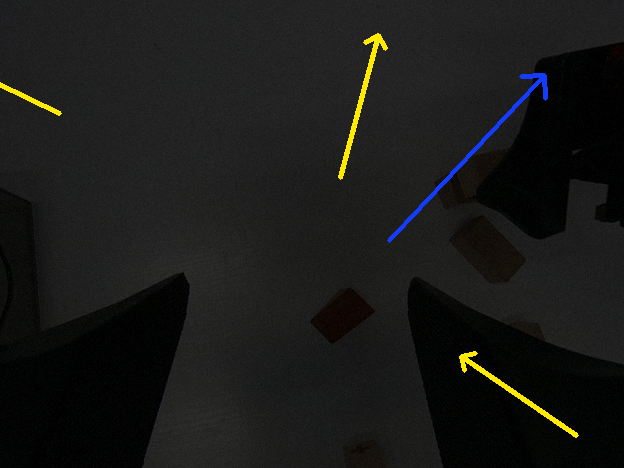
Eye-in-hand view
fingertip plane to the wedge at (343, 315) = 0.08 m.
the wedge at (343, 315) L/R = Right.
